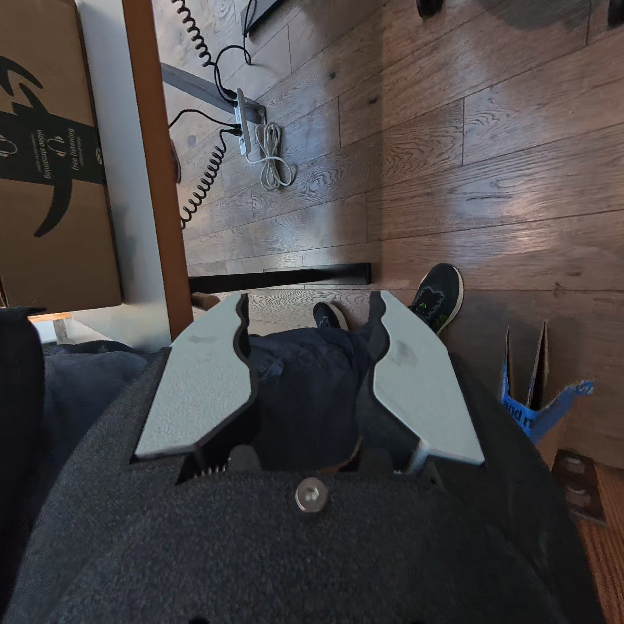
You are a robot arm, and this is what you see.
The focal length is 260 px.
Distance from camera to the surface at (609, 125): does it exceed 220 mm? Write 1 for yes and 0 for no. 1
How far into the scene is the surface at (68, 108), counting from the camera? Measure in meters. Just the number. 0.353
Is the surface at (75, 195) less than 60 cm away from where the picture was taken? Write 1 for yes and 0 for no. 1
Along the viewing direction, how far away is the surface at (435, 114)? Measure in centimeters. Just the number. 72.1
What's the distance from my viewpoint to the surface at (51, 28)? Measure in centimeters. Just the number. 33.2
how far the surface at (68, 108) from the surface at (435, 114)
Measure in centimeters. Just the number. 81.0
